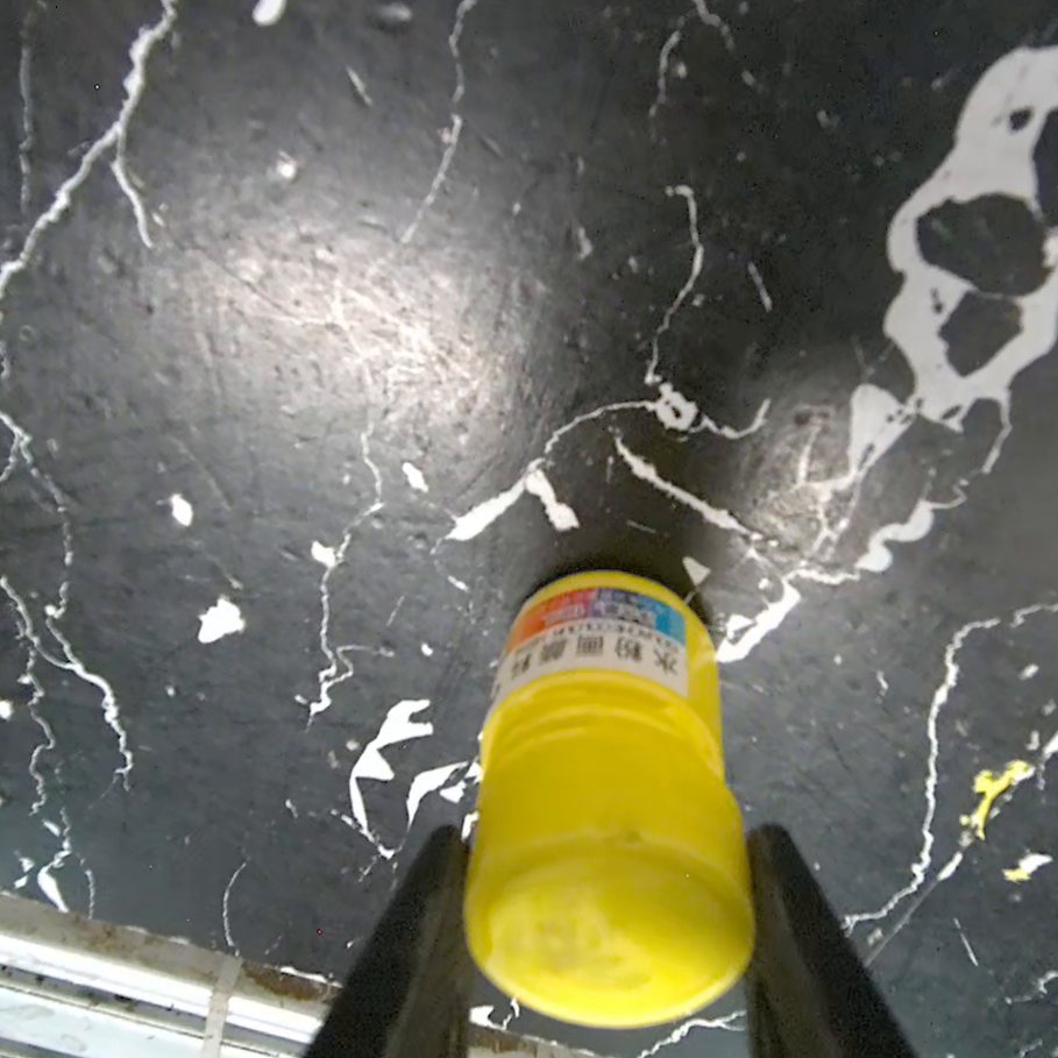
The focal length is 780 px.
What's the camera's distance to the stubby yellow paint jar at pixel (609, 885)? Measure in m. 0.078 m.
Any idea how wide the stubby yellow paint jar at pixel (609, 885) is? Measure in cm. 2.7 cm.
